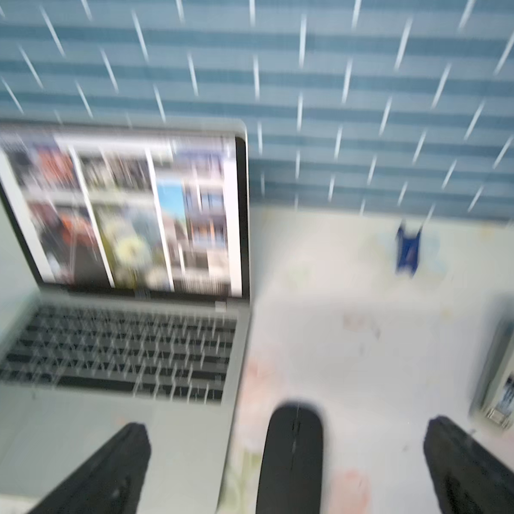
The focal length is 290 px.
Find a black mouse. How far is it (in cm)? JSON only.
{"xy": [294, 446], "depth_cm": 28.9}
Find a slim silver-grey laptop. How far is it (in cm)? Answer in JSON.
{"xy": [122, 347], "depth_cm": 36.5}
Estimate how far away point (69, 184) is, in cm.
34.4
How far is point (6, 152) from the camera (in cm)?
32.7
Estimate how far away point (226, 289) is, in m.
0.394
